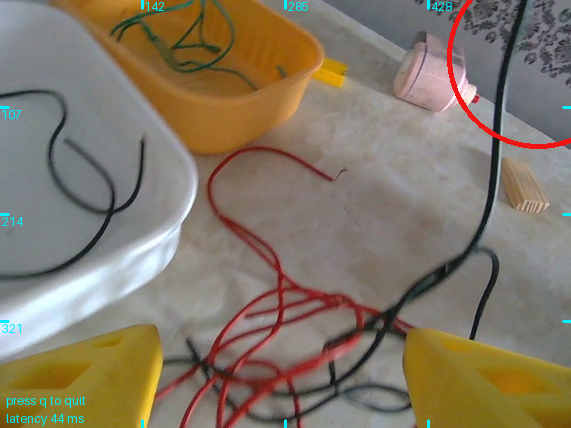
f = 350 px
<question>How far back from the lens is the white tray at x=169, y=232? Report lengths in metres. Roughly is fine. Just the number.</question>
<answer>0.17</answer>
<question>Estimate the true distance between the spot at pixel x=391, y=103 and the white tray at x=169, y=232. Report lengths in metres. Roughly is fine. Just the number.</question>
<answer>0.33</answer>
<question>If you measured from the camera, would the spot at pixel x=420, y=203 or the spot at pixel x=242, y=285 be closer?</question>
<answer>spot at pixel x=242, y=285</answer>
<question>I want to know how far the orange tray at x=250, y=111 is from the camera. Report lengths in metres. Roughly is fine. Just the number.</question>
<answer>0.26</answer>
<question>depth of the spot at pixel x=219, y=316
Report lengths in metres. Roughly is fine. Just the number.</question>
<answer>0.22</answer>
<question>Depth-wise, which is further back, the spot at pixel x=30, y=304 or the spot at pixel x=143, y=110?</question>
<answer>spot at pixel x=143, y=110</answer>
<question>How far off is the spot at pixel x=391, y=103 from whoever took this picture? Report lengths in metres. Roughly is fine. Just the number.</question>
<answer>0.41</answer>
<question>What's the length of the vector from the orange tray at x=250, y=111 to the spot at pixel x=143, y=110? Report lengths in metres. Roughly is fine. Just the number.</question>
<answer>0.08</answer>
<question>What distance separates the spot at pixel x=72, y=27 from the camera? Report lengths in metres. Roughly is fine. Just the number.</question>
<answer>0.26</answer>
